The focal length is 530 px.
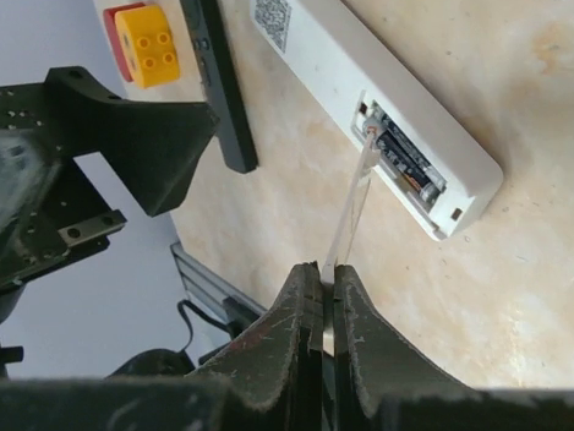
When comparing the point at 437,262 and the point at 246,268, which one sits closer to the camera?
the point at 437,262

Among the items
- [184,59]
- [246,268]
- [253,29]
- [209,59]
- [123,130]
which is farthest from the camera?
[246,268]

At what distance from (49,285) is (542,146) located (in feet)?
2.237

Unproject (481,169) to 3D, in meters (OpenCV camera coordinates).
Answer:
(0.068, -0.016, 0.177)

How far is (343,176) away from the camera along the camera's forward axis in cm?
28.3

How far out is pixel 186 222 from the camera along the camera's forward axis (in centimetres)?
64.5

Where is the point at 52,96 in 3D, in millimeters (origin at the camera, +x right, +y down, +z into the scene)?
(-127, -65, 300)

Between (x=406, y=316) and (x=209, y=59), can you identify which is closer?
(x=406, y=316)

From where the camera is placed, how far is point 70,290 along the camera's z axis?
727mm

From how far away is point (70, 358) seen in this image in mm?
738

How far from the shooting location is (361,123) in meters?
0.216

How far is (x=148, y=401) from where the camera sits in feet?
0.114

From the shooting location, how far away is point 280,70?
0.299m

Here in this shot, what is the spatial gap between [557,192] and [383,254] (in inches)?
4.81

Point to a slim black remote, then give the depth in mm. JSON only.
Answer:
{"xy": [213, 50], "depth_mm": 342}

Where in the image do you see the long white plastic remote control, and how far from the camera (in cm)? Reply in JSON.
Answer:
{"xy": [313, 38], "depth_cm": 21.8}

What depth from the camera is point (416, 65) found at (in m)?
0.201

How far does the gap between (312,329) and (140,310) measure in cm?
71.5

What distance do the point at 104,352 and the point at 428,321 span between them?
1.978 ft
